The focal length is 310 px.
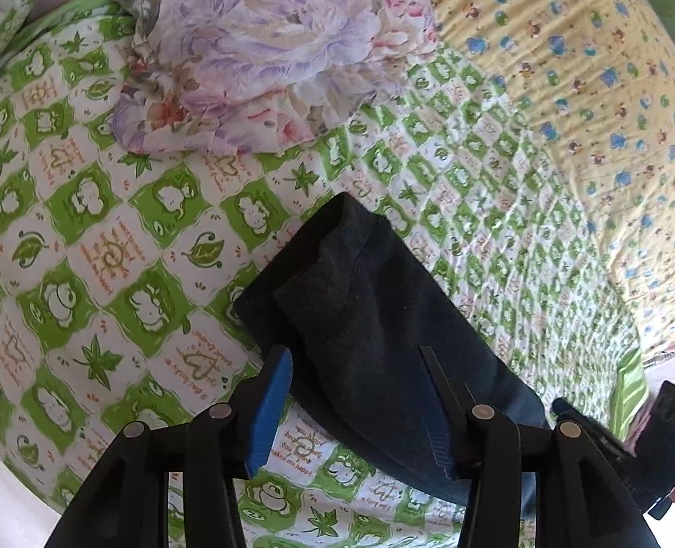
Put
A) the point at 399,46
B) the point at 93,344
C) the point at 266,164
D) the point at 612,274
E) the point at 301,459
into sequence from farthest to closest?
the point at 612,274 → the point at 399,46 → the point at 266,164 → the point at 301,459 → the point at 93,344

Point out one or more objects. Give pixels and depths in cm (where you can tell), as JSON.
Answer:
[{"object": "dark navy pants", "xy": [383, 337]}, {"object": "yellow patterned sheet", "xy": [607, 88]}, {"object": "floral quilt", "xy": [269, 39], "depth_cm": 18.1}]

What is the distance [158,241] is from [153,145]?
6.6cm

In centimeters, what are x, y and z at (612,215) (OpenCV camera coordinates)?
(55.7, -11.9, 42.9)

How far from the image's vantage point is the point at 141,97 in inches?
6.37

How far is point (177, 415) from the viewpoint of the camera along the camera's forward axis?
139 millimetres

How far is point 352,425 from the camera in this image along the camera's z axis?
0.171 metres

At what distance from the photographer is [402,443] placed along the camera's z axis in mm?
181

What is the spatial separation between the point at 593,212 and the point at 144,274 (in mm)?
712

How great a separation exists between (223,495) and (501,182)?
466 mm

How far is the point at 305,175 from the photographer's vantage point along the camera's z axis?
23.1 centimetres

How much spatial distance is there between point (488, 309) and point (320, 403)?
0.233 m

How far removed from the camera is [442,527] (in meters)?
0.194

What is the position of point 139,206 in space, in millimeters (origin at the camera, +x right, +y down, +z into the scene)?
(-120, -40, 154)

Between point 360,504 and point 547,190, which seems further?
point 547,190

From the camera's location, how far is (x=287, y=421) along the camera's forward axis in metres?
0.173

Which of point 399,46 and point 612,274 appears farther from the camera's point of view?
point 612,274

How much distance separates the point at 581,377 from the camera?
424 mm
